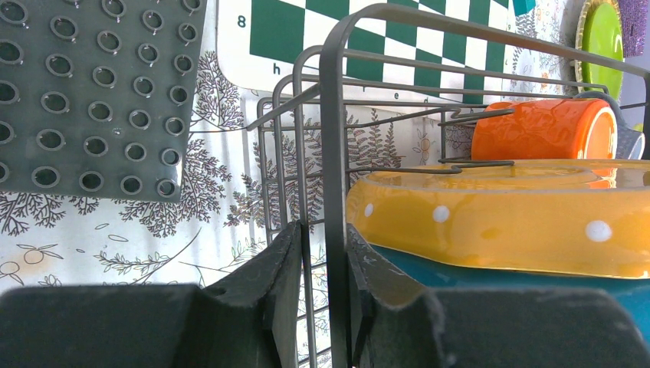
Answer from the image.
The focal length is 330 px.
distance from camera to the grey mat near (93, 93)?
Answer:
14.8cm
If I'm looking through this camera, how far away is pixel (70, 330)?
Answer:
3.1cm
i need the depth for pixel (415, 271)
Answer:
13.0cm
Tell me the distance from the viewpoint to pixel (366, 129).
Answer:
25.8cm
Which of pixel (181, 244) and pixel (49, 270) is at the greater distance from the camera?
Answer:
pixel (181, 244)
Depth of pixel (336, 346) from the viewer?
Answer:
11.1cm
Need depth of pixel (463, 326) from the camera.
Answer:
3.1cm
